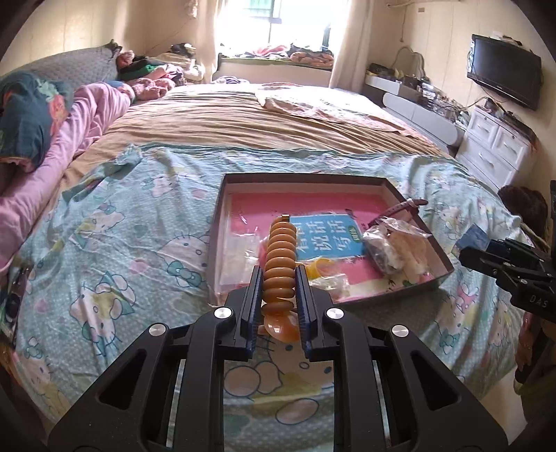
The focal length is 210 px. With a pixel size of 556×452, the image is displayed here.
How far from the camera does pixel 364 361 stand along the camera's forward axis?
2.07 inches

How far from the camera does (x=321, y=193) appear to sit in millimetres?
375

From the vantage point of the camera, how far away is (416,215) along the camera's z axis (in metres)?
0.301

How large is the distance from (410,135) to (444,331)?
92.7 cm

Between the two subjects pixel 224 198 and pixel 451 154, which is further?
pixel 451 154

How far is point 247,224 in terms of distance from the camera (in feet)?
0.989

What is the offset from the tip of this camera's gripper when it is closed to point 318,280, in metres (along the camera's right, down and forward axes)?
(0.040, 0.023, 0.072)

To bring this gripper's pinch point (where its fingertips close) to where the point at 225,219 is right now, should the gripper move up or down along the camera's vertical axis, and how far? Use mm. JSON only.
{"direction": "up", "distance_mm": 38}

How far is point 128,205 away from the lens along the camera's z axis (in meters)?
0.313

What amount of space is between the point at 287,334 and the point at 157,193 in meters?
0.349

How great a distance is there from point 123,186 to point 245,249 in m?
0.319

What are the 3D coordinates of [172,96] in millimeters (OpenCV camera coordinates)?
(-664, -789, 1064)

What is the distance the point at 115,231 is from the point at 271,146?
410mm

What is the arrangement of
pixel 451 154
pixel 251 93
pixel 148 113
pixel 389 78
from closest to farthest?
pixel 148 113
pixel 251 93
pixel 451 154
pixel 389 78

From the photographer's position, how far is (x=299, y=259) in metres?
0.259

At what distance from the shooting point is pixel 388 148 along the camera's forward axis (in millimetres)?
608

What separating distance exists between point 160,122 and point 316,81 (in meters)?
2.480

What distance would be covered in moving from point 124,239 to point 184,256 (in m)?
0.113

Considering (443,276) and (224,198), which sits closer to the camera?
(443,276)

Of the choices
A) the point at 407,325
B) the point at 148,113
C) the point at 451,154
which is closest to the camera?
the point at 407,325

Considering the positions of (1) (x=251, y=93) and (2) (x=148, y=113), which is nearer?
(2) (x=148, y=113)

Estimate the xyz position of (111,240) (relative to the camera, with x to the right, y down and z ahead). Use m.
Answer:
(-0.250, 0.028, 0.250)

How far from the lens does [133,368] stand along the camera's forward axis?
0.151 feet

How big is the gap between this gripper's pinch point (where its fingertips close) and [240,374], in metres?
0.109

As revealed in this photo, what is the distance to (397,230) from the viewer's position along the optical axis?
0.247 metres

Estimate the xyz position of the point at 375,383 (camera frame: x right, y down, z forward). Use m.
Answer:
(0.028, 0.046, 0.044)

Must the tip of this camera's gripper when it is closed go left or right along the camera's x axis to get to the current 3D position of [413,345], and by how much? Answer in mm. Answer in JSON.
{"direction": "right", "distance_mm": 48}
